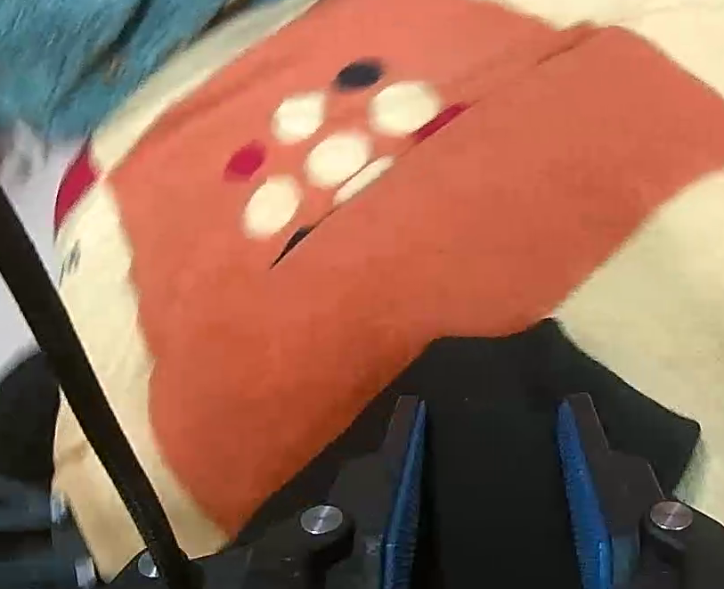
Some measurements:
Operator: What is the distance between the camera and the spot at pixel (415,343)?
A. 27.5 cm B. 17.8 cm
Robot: B
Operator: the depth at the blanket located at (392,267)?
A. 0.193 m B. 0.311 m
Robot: A
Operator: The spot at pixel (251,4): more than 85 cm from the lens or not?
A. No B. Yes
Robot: A
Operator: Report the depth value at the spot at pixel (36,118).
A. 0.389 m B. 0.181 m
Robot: A
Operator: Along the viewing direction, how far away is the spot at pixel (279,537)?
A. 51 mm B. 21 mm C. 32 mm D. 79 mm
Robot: D
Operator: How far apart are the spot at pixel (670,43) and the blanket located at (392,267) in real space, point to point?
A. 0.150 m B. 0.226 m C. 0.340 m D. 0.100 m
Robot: A
